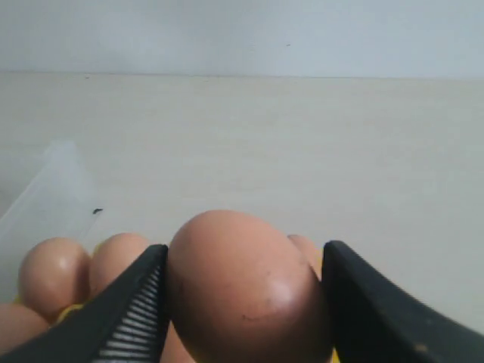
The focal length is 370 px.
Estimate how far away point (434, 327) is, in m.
0.07
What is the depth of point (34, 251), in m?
0.21
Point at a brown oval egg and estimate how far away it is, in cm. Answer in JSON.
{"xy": [246, 299], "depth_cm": 8.3}
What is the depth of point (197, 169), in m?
0.36
